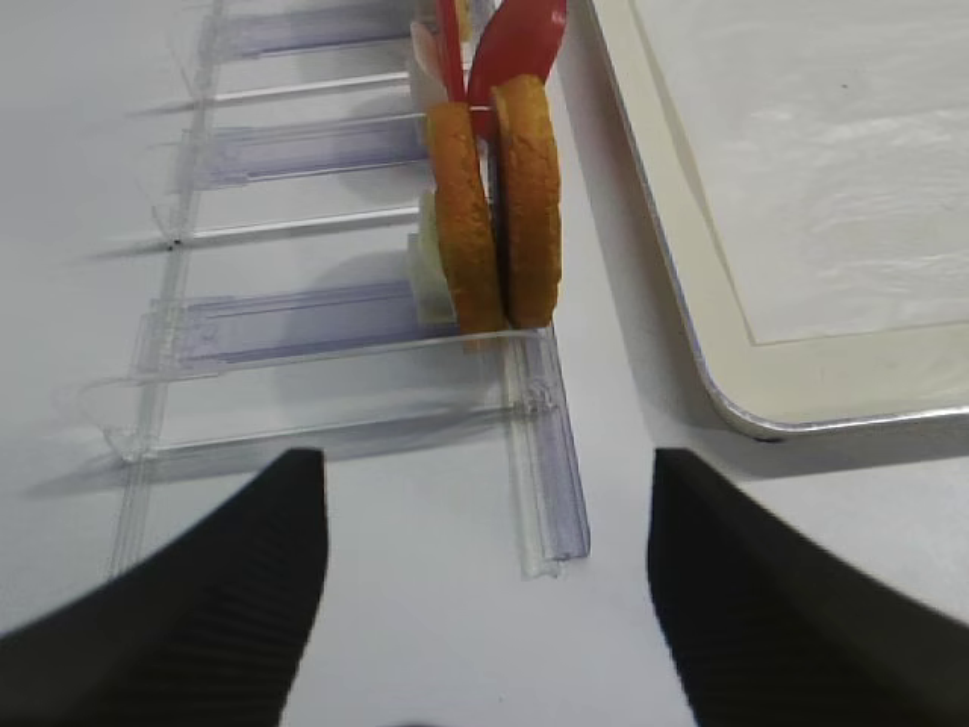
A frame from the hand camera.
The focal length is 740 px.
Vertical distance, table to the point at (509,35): 2 in
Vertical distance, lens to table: 11 in
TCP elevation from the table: 6 in
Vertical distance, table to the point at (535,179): 4 in
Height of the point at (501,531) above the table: 0 in
